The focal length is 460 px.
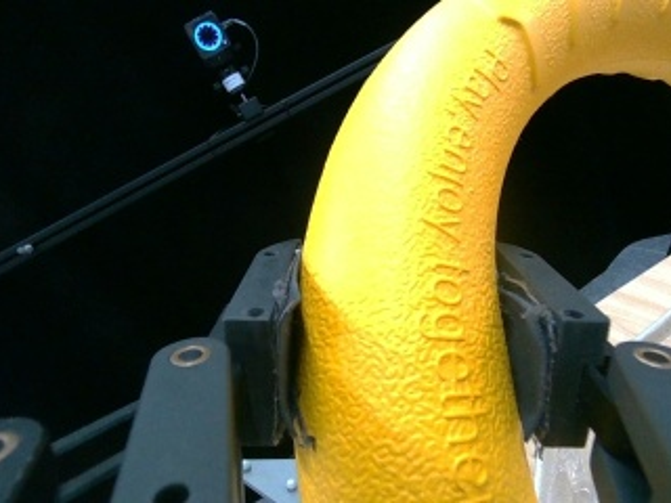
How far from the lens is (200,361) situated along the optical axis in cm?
6.9

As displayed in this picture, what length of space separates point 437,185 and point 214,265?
106.8 centimetres

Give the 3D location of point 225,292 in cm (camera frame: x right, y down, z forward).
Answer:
(-26.7, 10.0, 112.4)

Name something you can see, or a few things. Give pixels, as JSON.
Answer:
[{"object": "ring", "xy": [426, 294]}]

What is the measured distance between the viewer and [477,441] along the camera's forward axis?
2.74 inches

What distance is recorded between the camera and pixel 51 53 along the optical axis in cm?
94.4

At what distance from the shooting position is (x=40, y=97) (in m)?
0.961

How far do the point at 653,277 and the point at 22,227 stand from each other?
3.802 ft

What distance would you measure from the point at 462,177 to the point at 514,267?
21mm

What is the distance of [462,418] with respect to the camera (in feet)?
0.230

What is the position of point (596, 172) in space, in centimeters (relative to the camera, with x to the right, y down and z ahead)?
(77.6, -23.4, 131.4)

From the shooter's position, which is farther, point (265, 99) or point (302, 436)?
point (265, 99)

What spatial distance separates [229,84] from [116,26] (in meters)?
0.248

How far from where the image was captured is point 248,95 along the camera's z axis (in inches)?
40.04

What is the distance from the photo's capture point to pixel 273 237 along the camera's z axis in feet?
3.648

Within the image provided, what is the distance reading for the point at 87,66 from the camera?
3.156ft

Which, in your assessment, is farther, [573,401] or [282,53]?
[282,53]

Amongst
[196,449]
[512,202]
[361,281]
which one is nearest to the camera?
[196,449]
